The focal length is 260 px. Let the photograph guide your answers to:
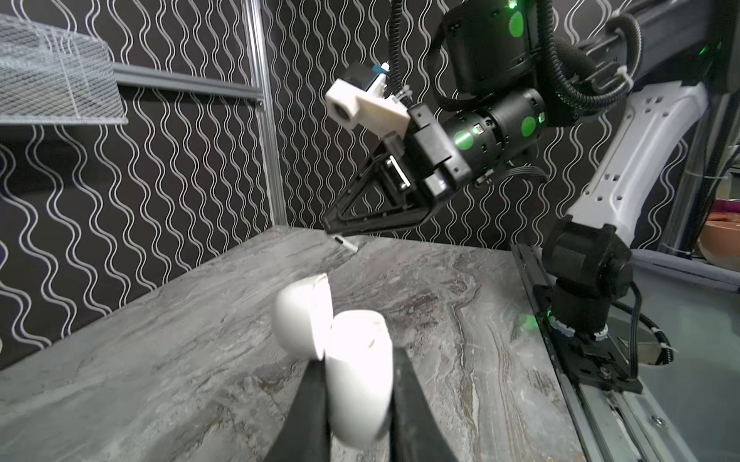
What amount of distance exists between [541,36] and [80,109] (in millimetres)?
541

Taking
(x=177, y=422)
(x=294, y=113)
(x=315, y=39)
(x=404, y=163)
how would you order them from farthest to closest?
(x=294, y=113) > (x=315, y=39) > (x=177, y=422) > (x=404, y=163)

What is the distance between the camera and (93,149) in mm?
470

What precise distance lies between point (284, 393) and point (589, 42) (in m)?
0.473

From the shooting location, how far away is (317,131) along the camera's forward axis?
794 mm

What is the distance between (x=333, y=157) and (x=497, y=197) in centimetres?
47.0

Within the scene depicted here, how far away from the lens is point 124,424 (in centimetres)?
28.5

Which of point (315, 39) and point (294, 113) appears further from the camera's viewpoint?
point (294, 113)

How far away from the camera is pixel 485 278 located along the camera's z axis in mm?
526

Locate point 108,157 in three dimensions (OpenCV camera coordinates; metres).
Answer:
(-0.486, -0.103, 0.491)

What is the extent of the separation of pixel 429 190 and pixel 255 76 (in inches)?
32.15

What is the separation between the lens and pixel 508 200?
2.116ft

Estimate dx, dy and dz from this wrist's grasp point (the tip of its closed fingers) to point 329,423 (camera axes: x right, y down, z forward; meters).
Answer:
(-0.009, 0.004, -0.021)

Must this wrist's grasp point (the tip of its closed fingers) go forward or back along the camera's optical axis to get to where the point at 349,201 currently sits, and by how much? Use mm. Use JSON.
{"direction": "forward", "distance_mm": 113}

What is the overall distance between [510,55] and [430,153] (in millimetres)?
97

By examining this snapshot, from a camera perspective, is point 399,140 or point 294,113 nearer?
point 399,140

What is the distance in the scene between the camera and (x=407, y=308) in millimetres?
450

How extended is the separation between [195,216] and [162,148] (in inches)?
6.50

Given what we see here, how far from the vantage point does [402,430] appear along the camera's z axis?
6.5cm

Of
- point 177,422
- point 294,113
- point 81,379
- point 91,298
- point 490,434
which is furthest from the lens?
point 294,113

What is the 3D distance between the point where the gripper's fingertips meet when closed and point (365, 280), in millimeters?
451

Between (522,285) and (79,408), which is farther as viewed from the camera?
(522,285)

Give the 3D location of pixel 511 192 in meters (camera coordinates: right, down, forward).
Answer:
(0.364, -0.055, 0.636)

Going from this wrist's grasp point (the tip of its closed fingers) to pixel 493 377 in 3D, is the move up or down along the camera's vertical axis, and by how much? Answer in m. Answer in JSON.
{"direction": "down", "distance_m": 0.138}

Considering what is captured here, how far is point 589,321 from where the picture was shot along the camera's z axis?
0.347m

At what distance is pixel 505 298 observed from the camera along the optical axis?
467 mm

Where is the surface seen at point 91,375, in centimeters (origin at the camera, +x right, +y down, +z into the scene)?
(-36.3, 20.0, 34.4)
